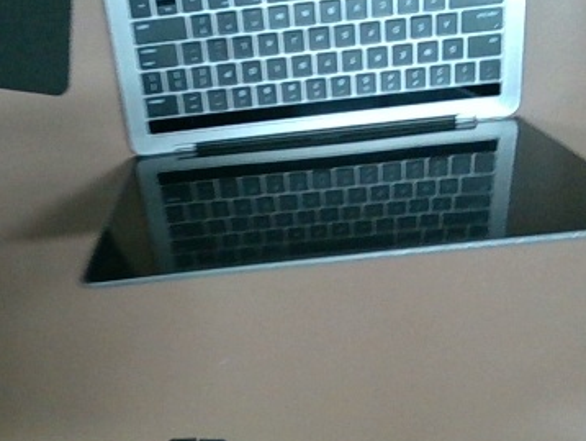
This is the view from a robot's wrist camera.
[INFO] closest between the point at (573, 418) and the point at (264, 135): the point at (264, 135)
[INFO] sensor-to-point at (89, 361) distance: 561 millimetres
[INFO] the point at (234, 171) depth from viewpoint: 453 millimetres
[INFO] camera depth of the point at (58, 110): 479 millimetres
[INFO] which nearer the point at (84, 76) vs the point at (527, 284): the point at (84, 76)
